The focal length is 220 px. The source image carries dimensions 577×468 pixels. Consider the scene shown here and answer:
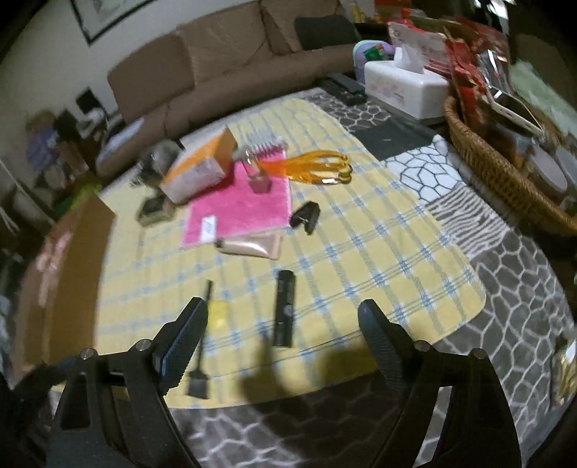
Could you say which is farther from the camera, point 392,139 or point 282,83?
point 282,83

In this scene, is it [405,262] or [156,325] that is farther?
[156,325]

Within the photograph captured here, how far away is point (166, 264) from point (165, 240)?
46mm

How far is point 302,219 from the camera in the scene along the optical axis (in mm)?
243

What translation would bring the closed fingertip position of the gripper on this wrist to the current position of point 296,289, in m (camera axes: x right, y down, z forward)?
(0.011, 0.012, 0.081)

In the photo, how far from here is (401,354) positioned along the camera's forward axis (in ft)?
0.21

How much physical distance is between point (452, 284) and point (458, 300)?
0.02m

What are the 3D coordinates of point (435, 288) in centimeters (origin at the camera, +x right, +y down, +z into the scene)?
(14.2, 4.6, 16.9)

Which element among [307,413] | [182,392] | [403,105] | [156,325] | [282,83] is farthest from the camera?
[282,83]

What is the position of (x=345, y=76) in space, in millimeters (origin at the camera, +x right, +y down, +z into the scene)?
(163, -428, 452)

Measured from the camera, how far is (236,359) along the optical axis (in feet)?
0.60

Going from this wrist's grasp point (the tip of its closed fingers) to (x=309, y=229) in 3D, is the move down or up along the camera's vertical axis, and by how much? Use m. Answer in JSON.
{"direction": "up", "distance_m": 0.047}

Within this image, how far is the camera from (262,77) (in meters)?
0.81

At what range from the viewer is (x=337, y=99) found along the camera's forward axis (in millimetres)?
431

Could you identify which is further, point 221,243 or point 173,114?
point 173,114

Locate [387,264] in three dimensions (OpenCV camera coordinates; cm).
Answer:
(10.0, 2.5, 19.7)

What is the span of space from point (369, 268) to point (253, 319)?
0.12 metres

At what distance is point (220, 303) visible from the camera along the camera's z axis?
8.68 inches

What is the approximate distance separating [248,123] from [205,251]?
1.098ft

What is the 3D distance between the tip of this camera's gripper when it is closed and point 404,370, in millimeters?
82

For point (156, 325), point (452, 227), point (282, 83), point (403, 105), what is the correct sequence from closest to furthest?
point (452, 227) → point (156, 325) → point (403, 105) → point (282, 83)

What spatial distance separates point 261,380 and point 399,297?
14.3 cm

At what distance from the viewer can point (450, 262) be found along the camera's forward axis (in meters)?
0.18

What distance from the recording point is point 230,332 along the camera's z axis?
0.654 feet

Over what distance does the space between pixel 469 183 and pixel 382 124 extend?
189 mm

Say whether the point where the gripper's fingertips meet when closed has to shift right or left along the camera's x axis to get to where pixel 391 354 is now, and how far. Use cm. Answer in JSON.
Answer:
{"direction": "right", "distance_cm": 4.1}

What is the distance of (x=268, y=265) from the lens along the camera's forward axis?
0.23 m
